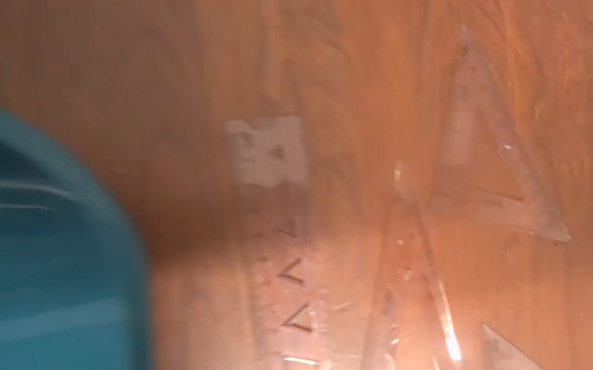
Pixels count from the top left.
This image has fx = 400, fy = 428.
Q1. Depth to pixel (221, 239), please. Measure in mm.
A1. 179 mm.

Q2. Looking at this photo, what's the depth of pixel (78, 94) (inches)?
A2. 7.0 in.

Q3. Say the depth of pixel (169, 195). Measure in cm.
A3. 17.9 cm.

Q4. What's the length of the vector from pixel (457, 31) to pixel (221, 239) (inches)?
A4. 5.7 in.

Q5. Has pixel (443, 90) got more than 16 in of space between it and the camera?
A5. No.

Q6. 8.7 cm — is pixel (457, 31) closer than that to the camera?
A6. No.

